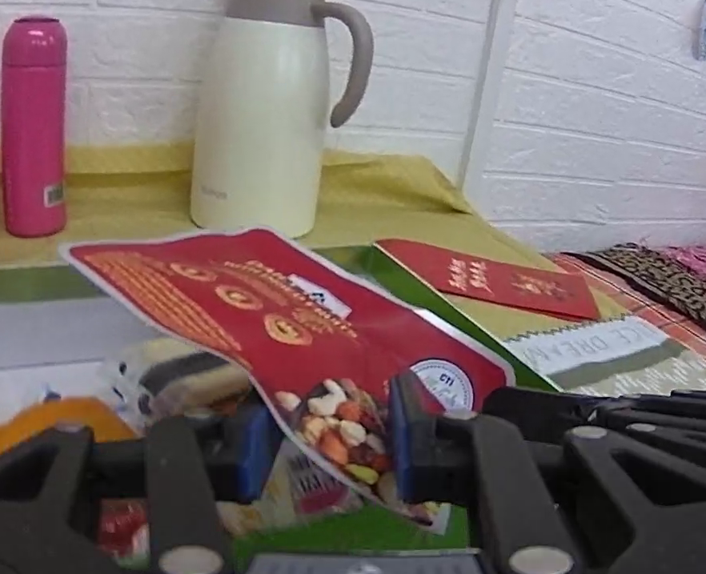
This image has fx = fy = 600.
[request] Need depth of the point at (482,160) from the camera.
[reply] Roughly 0.795 metres from the viewpoint.
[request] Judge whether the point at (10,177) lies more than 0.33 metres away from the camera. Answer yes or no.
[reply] yes
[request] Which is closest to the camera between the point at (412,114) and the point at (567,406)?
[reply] The point at (567,406) is closer to the camera.
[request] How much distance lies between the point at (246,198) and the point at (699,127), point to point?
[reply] Just about 0.932 metres.
